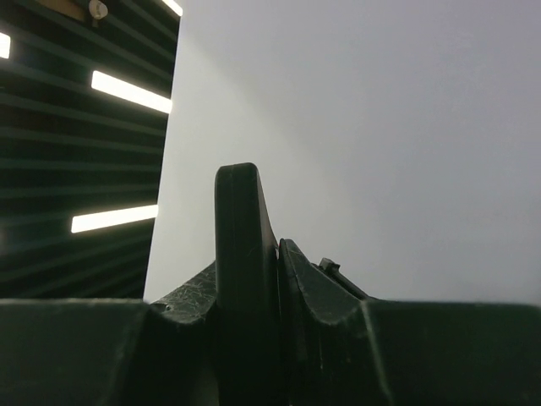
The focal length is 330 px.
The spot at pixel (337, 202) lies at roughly 73.9 cm from the camera.
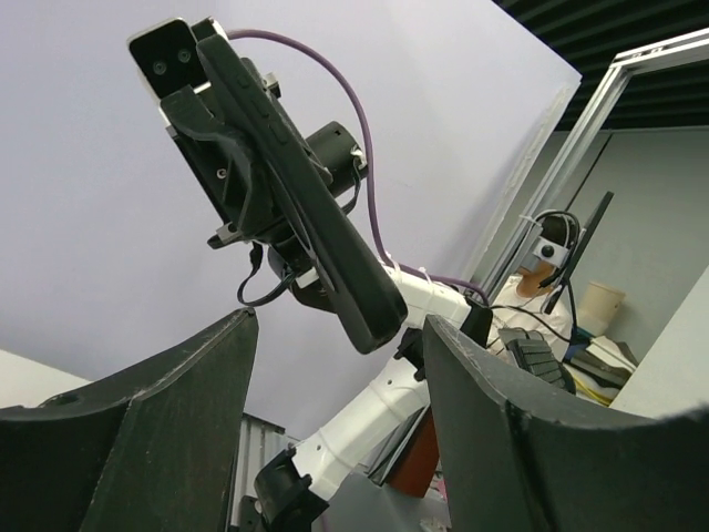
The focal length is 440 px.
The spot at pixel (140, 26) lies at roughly 66.1 cm from the camera.
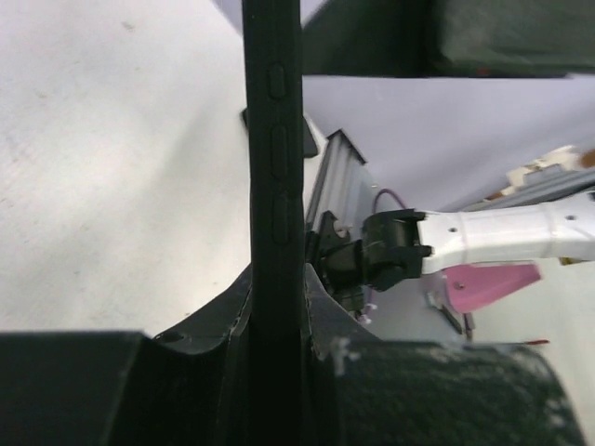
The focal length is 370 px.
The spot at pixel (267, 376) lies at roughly 8.3 cm from the camera.
